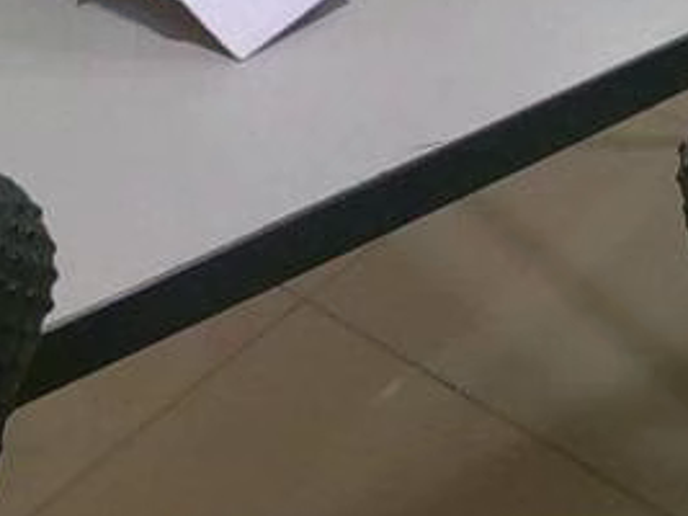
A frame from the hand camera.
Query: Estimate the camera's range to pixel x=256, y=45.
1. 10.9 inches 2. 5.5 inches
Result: 1
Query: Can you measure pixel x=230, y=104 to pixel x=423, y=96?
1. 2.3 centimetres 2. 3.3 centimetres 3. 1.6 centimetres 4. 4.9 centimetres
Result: 4
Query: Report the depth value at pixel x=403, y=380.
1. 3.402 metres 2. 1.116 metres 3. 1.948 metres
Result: 2
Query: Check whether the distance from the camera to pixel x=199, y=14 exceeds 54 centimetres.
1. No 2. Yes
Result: 1
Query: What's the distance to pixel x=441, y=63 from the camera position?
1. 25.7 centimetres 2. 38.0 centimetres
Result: 1
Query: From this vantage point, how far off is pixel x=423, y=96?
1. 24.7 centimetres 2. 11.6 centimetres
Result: 1
